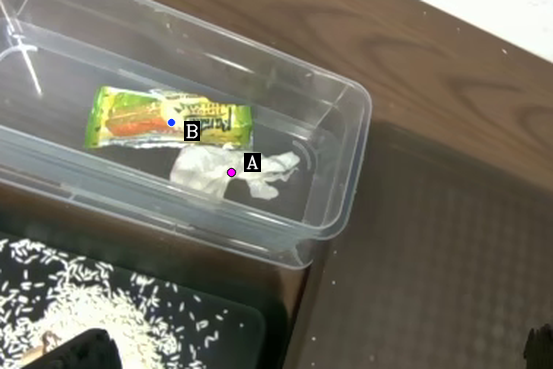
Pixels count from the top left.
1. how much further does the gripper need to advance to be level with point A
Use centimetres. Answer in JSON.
{"value_cm": 29.4}
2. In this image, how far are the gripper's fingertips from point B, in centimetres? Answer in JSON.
{"value_cm": 35.1}
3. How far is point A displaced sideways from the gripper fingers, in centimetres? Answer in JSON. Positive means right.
{"right_cm": -7.4}
